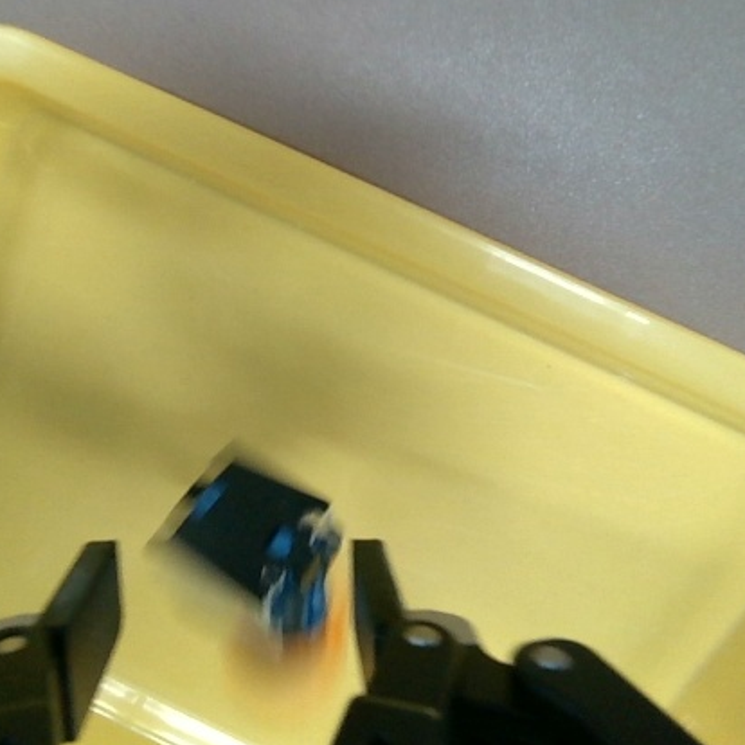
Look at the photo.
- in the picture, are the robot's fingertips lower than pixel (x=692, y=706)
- No
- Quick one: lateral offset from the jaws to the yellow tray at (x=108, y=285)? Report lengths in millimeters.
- Left by 46mm
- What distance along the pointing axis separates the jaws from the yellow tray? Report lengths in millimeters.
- 79mm
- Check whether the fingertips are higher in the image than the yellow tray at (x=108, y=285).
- No
